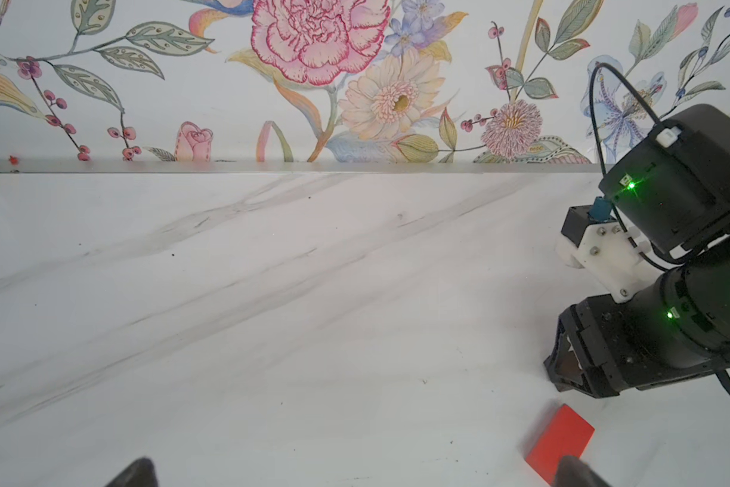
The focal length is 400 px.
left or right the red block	right
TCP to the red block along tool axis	17.2 cm
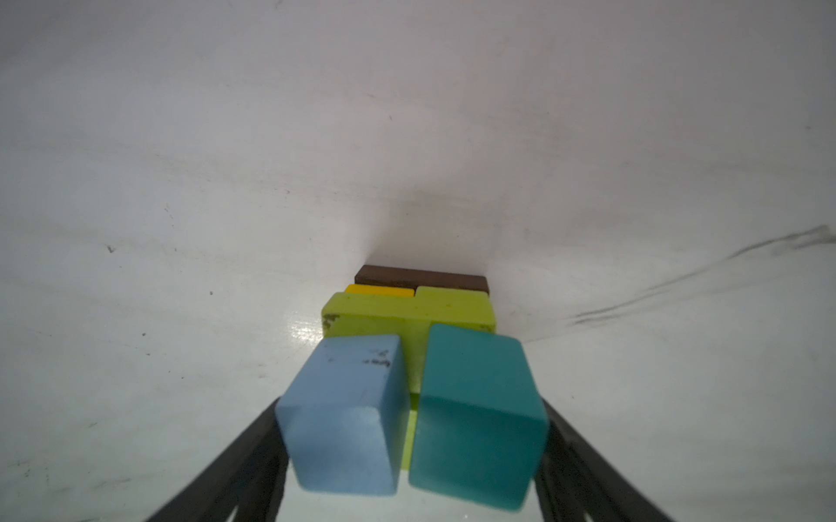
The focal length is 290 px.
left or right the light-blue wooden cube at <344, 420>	left
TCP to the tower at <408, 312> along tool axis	2.0 cm
